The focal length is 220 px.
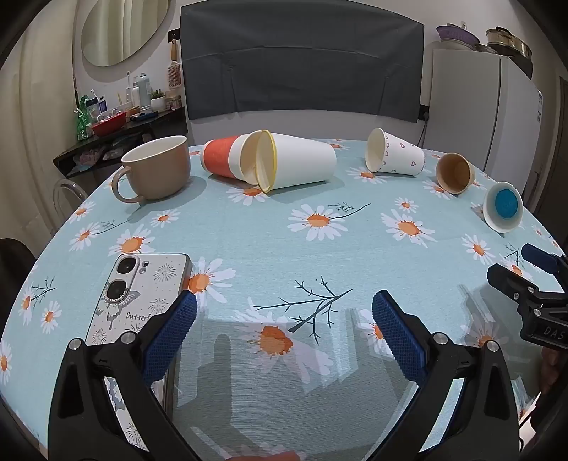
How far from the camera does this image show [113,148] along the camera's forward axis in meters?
0.65

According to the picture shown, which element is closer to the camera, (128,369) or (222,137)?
(128,369)

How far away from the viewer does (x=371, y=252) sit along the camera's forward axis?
0.19 meters

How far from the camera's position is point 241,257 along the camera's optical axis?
185mm

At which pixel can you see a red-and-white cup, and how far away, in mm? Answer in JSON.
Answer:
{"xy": [224, 158], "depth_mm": 267}

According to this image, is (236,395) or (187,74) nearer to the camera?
(236,395)

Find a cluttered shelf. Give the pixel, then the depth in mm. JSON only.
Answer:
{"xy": [120, 124], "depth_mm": 633}

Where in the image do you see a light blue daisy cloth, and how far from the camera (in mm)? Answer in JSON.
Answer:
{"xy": [284, 241], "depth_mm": 200}

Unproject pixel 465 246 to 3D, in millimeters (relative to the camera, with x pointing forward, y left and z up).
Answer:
(189, -213, -18)

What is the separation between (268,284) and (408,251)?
137mm

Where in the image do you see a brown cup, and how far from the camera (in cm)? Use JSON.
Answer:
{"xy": [455, 173], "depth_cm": 30.4}

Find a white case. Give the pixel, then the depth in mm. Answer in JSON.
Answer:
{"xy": [138, 298], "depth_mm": 131}

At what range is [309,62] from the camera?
2.420ft

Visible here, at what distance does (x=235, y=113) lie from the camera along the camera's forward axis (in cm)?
87.1

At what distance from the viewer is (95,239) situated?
199 mm

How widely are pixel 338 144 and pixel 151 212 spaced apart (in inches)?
15.58

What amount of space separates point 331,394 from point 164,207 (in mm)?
266

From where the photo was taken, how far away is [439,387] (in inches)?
1.49

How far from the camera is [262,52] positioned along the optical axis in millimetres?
697

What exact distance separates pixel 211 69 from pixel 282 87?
33.2 centimetres

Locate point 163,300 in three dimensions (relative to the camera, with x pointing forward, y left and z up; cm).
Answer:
(13.4, 8.5, -4.9)

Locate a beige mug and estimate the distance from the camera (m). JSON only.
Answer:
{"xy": [160, 168], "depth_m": 0.230}

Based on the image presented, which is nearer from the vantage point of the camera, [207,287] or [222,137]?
[207,287]
